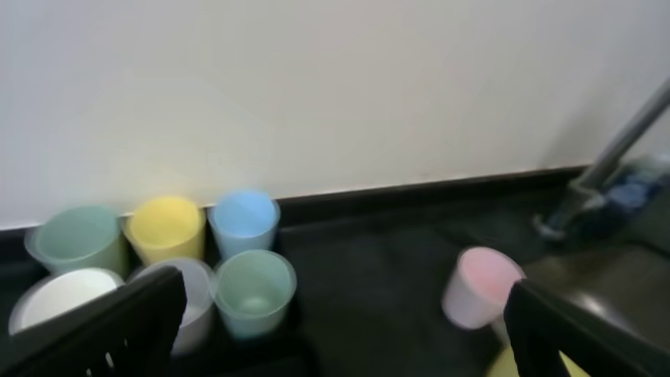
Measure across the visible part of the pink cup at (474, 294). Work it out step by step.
Real size ≈ 10.6 cm
Endpoints: (456, 325), (500, 252)
Apparent size = √((500 − 456)² + (325 − 252)²) = 85 px
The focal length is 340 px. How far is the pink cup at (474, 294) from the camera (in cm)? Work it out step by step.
Distance from the camera = focal length × real size / apparent size = 340 × 10.6 / 85 = 42.4 cm
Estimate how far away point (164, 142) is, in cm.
36.1
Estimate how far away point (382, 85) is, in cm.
39.9
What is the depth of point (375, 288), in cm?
45.0
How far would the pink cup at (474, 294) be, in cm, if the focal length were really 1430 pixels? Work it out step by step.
Distance from the camera = focal length × real size / apparent size = 1430 × 10.6 / 85 = 178.3 cm
